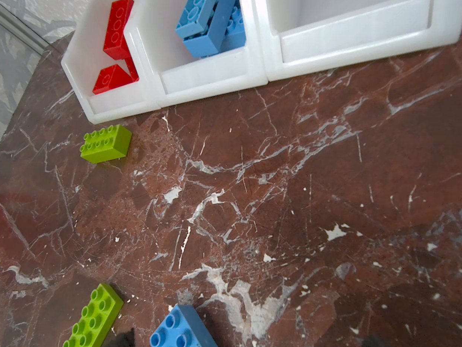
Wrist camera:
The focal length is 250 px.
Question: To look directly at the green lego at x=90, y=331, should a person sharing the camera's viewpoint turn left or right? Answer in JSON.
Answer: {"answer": "left"}

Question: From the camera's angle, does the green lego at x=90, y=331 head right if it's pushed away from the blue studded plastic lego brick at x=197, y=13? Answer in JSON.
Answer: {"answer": "no"}

